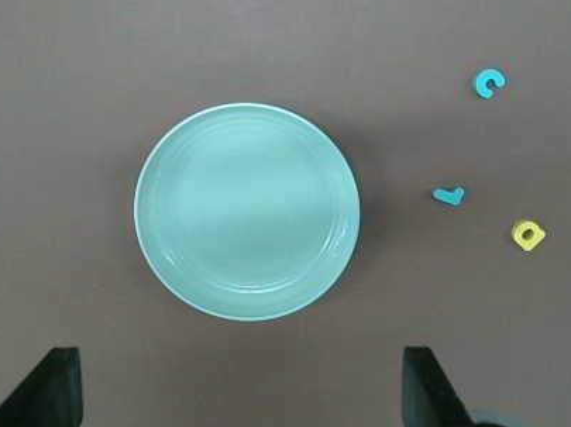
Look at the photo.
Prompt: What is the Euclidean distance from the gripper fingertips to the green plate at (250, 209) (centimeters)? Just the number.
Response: 33.6

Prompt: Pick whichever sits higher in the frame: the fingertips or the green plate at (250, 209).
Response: the green plate at (250, 209)

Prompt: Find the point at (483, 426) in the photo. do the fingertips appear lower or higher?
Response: higher

